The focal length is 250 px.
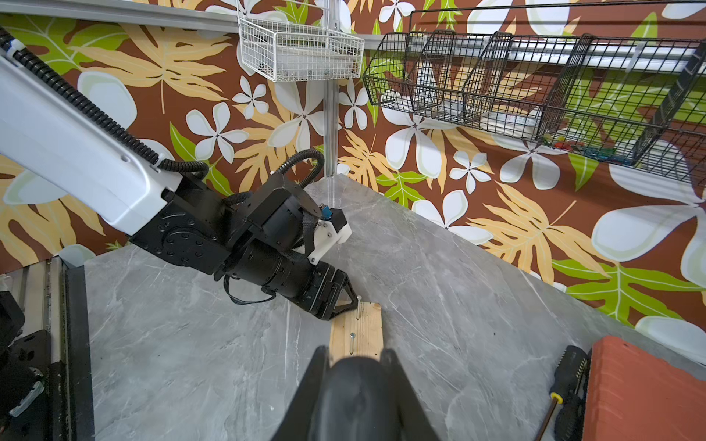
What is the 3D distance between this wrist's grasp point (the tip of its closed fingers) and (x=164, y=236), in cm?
22.8

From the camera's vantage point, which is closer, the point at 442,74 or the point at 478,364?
the point at 478,364

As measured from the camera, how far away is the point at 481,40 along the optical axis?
1.520 feet

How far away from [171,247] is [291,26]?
0.625 m

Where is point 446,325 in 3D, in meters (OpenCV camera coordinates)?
(0.168, 0.172, 0.435)

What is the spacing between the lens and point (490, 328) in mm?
433

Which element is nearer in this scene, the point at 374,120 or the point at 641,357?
the point at 641,357

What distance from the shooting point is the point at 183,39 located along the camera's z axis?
514 millimetres

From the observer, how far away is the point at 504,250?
0.599m

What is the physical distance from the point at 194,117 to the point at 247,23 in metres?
0.230

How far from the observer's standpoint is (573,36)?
37.5 cm

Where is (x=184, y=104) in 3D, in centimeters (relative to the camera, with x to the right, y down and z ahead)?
(-37.8, -24.3, 55.9)

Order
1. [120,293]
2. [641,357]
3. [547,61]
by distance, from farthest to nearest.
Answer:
[120,293]
[547,61]
[641,357]

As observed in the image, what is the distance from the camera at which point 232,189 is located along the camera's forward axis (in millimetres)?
721

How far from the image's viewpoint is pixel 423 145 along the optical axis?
2.167 feet

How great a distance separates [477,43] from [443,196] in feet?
1.051

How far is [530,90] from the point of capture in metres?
0.458

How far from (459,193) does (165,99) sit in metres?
0.706

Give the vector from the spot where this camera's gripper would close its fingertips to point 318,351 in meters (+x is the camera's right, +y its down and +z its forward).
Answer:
(-0.013, -0.005, -0.003)

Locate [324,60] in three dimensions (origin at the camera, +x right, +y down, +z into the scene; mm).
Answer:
(-64, -352, 585)

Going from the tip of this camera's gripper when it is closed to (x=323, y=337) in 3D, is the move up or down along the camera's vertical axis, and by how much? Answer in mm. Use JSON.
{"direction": "down", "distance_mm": 128}

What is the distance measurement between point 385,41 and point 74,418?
32.02 inches

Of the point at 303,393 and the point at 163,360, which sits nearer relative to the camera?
the point at 303,393

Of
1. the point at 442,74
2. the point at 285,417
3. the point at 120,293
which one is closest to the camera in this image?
the point at 285,417

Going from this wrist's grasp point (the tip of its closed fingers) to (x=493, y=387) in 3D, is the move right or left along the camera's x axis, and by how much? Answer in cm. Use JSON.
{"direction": "right", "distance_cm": 20.4}

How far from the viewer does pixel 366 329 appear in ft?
1.232
